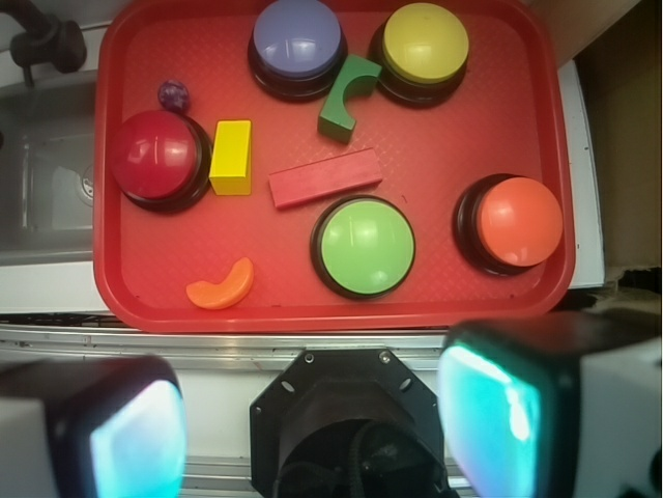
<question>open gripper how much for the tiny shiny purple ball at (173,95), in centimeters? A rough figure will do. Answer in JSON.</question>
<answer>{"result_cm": 3}</answer>
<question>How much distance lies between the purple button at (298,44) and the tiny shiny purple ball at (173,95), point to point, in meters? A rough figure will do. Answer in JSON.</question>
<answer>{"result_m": 0.11}</answer>
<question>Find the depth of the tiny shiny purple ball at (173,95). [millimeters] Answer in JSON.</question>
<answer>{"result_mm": 282}</answer>
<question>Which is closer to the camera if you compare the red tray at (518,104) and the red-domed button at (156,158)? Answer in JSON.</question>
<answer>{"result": "red-domed button"}</answer>
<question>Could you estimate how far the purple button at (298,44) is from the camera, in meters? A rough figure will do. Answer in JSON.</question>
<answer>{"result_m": 0.27}</answer>
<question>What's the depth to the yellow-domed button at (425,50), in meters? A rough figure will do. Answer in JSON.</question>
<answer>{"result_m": 0.27}</answer>
